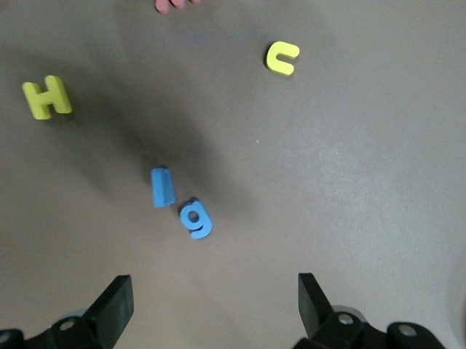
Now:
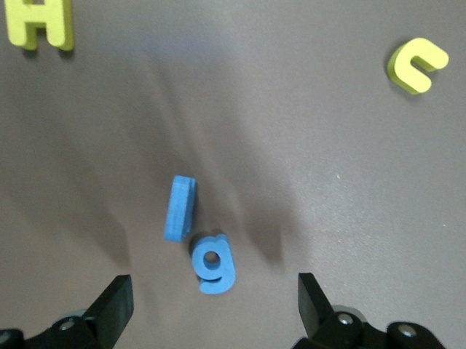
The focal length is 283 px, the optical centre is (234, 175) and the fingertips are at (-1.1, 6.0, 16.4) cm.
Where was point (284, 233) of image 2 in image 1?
[235, 189]
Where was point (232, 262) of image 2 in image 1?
[207, 215]
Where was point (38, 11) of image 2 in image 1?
[46, 95]
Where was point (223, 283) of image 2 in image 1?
[204, 229]
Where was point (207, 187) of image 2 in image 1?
[177, 172]
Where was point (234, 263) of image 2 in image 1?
[208, 215]
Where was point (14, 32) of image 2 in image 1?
[35, 112]
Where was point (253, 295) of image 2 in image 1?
[227, 233]
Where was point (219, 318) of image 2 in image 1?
[209, 253]
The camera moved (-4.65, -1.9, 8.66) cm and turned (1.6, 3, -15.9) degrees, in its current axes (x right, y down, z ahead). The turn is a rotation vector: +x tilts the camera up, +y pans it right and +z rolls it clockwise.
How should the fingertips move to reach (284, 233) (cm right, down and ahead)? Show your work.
In image 1: (235, 189)
Lens distortion: small
Without the rotation = (235, 189) rotated by (-1.6, -3, 15.9) degrees = (215, 195)
Parallax in x = 215 - 284 = -69 px
Pixels from centre = 215 - 234 = -19 px
Depth = (focal length * move right - pixels from centre * move ahead) / parallax = (283 * (-4.65) - (-19) * 8.66) / (-69) = (-1315.95 - (-164.54)) / (-69) = -1151.41 / (-69) = 16.7 cm
Right of the camera = (x - centre x) * depth / focal length = (284 - 234) * 16.7 / 283 = 3.0 cm
Down from the camera = (y - centre y) * depth / focal length = (233 - 175) * 16.7 / 283 = 3.4 cm
From the fingertips = (right, down, depth) - fingertips = (3.0, 3.4, 16.7) - (-1.1, 6.0, 16.4) = (4.1, -2.6, 0.3) cm
Between the fingers? no
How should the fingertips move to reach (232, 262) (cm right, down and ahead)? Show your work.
In image 1: (207, 215)
Lens distortion: small
Without the rotation = (207, 215) rotated by (-1.6, -3, 15.9) degrees = (181, 212)
Parallax in x = 181 - 232 = -51 px
Pixels from centre = 181 - 234 = -53 px
Depth = (focal length * move right - pixels from centre * move ahead) / parallax = (283 * (-4.65) - (-53) * 8.66) / (-51) = (-1315.95 - (-458.98)) / (-51) = -856.97 / (-51) = 16.8 cm
Right of the camera = (x - centre x) * depth / focal length = (232 - 234) * 16.8 / 283 = -0.1 cm
Down from the camera = (y - centre y) * depth / focal length = (262 - 175) * 16.8 / 283 = 5.2 cm
From the fingertips = (right, down, depth) - fingertips = (-0.1, 5.2, 16.8) - (-1.1, 6.0, 16.4) = (1.0, -0.8, 0.4) cm
Between the fingers? maybe
